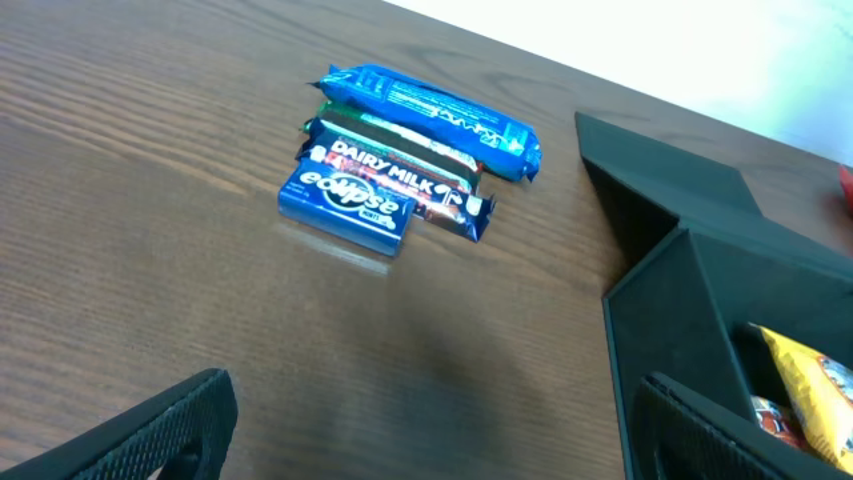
Prompt: Splitting the image with a vertical line between the yellow crinkly packet at (816,378) and the shiny blue foil packet at (409,102), is the shiny blue foil packet at (409,102) in the right or left part?
a) right
b) left
Response: b) left

Prompt: If the shiny blue foil packet at (409,102) and the yellow crinkly packet at (816,378) swapped places, which way would the shiny blue foil packet at (409,102) have to move across the image, left or right?
a) left
b) right
Response: b) right

